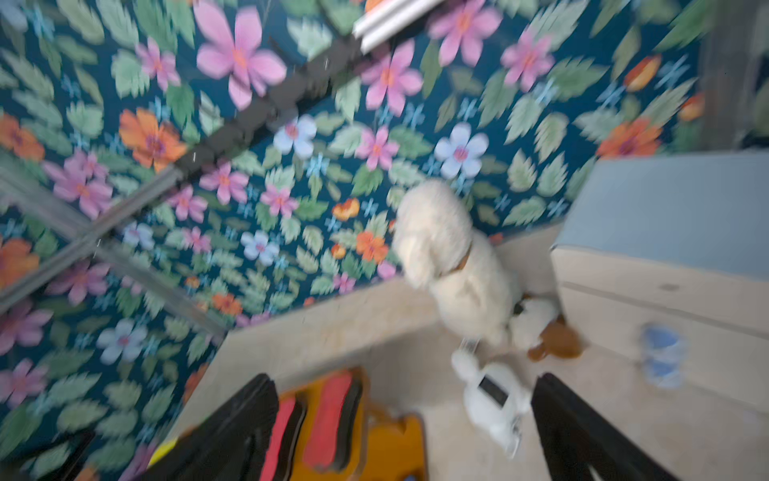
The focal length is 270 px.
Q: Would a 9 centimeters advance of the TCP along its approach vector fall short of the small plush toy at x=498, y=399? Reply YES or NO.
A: YES
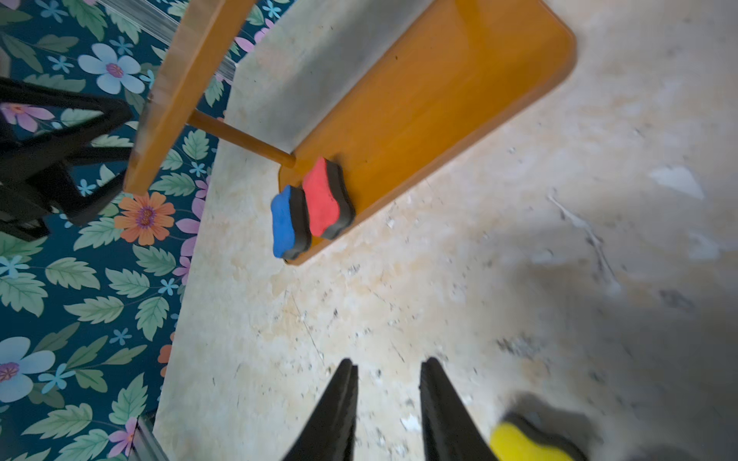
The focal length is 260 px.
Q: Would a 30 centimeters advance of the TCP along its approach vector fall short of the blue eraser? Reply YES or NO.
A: NO
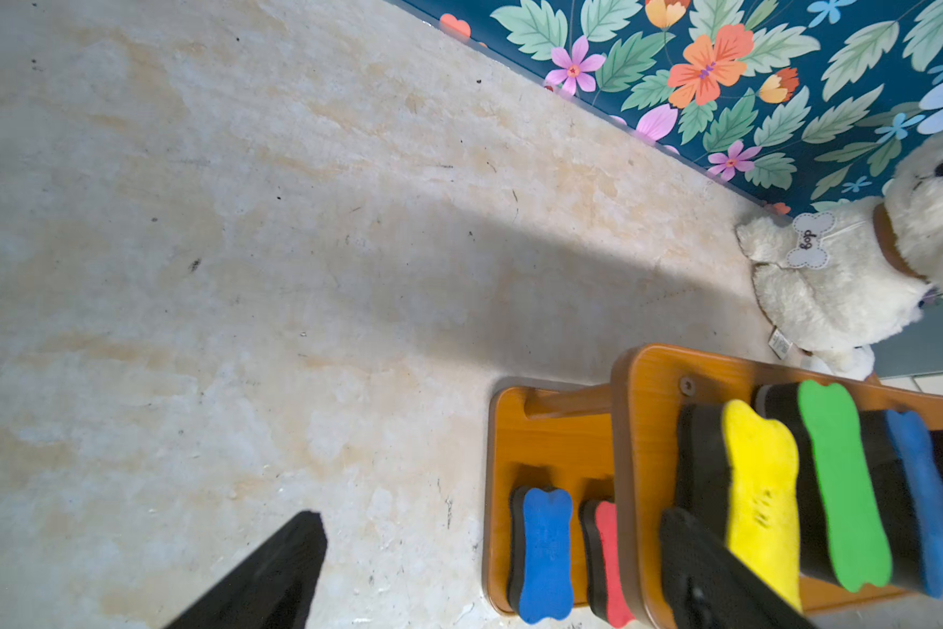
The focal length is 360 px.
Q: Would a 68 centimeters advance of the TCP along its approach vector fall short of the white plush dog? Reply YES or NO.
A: NO
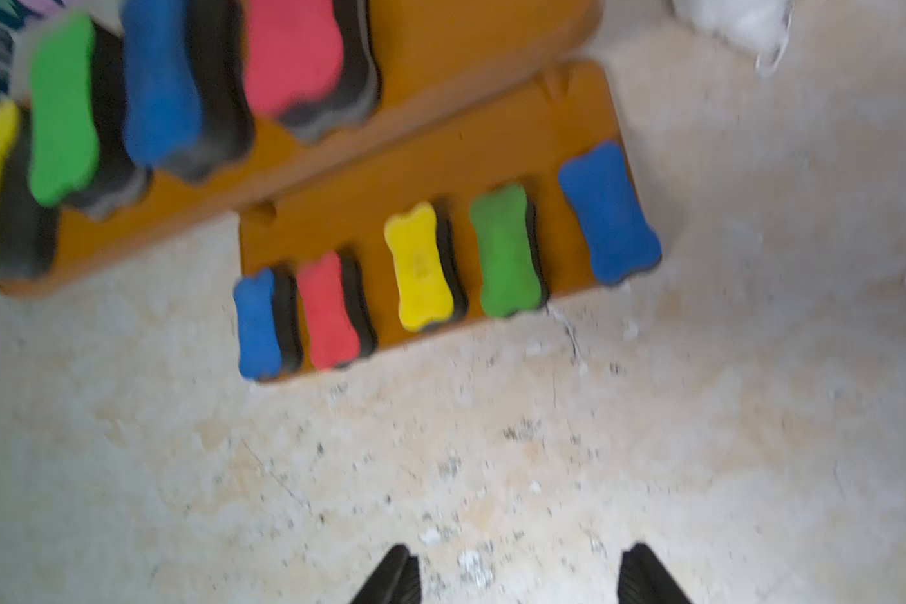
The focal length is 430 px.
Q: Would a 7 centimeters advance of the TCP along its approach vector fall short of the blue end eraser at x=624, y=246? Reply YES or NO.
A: YES
